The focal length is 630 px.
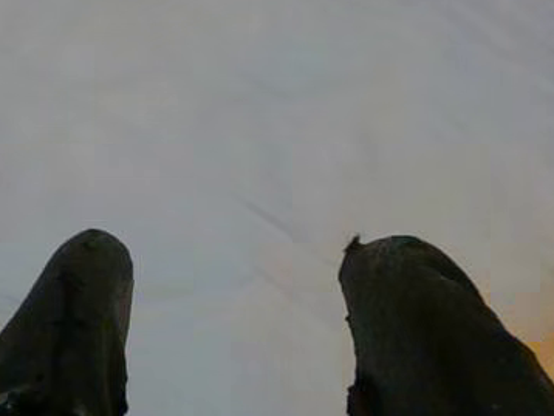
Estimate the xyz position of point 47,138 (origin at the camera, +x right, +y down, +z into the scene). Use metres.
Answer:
(-0.102, -0.031, 0.263)

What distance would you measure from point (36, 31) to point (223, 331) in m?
0.188

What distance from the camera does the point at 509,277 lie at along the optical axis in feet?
0.816

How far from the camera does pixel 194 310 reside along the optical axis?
8.93 inches

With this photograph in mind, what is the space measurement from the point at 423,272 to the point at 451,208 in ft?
0.617

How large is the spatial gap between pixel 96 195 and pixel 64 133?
0.038 meters

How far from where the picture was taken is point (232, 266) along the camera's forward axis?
0.781 feet

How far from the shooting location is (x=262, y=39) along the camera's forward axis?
1.037 feet

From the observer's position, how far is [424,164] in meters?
0.278

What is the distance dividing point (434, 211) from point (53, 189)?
15.8 centimetres

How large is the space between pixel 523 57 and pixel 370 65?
0.079m

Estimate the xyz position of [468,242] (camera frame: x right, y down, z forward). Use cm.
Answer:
(7.5, 1.4, 25.7)

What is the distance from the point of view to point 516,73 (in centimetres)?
31.9

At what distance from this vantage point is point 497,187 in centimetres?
27.4

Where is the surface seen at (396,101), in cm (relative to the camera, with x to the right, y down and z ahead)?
(5.5, -5.0, 30.0)

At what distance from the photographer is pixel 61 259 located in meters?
0.090

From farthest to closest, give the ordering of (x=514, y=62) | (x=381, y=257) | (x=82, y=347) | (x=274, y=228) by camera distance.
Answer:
(x=514, y=62), (x=274, y=228), (x=381, y=257), (x=82, y=347)

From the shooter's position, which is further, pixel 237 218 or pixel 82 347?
pixel 237 218

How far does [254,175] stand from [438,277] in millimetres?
185

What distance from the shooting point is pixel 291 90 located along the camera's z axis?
0.973 feet

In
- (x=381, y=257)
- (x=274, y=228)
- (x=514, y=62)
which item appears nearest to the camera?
(x=381, y=257)

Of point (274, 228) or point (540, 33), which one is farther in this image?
point (540, 33)
